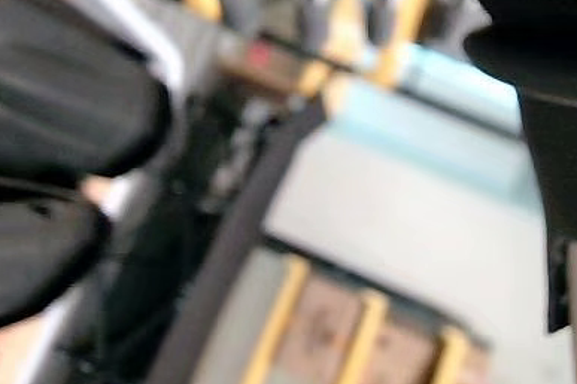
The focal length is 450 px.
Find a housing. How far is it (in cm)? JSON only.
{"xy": [14, 98], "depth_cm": 30.7}
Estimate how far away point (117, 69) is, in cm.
39.7
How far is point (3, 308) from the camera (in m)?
0.374
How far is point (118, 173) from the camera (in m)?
0.477
